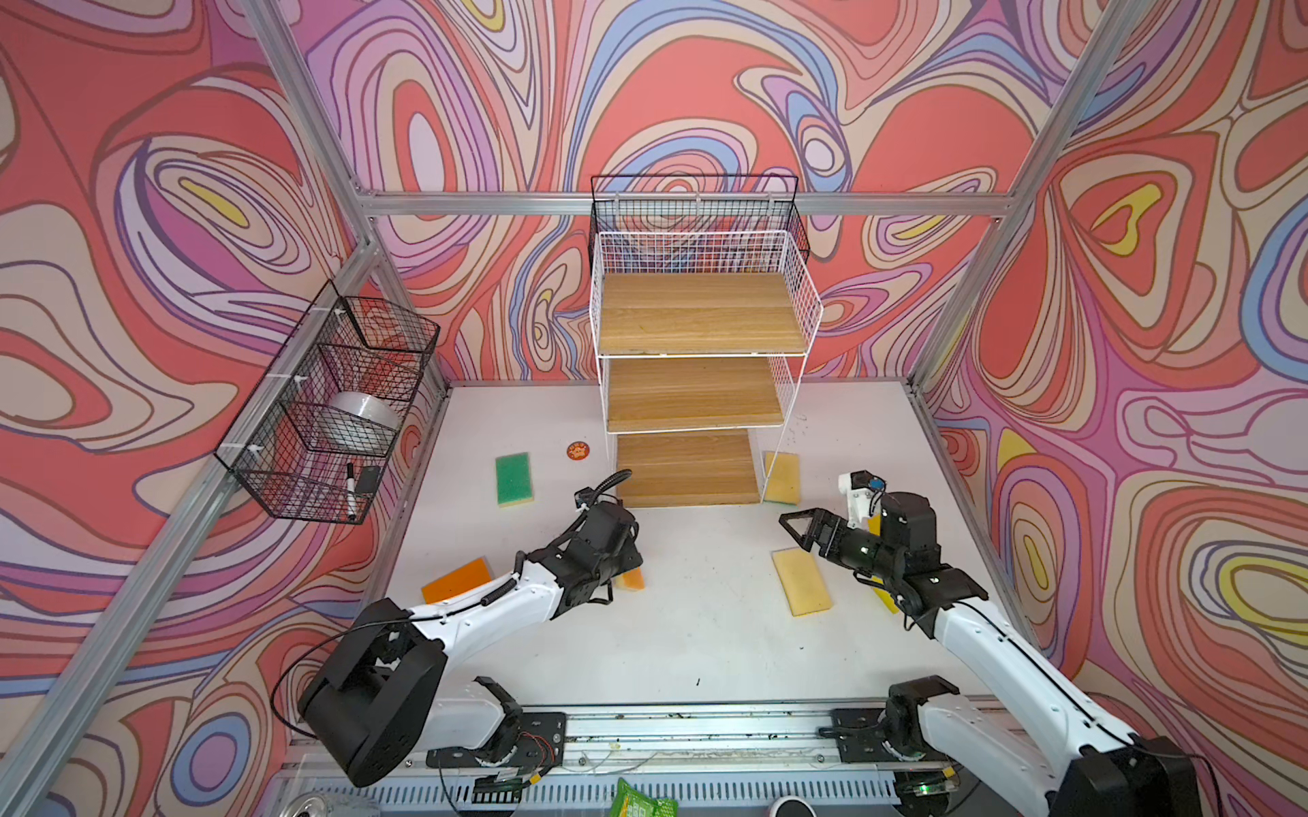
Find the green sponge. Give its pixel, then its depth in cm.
(513, 471), 104.8 cm
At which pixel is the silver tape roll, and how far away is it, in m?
(361, 412), 0.740 m
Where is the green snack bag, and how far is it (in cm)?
(627, 801), 68.2 cm
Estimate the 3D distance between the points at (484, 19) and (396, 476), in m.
0.838
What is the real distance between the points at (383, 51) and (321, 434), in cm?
58.5
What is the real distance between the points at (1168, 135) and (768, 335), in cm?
58.2
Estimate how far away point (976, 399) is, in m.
1.068
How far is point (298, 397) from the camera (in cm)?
73.4
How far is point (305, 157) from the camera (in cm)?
80.6
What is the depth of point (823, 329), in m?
1.185
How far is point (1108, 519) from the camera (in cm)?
74.3
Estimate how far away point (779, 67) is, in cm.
80.4
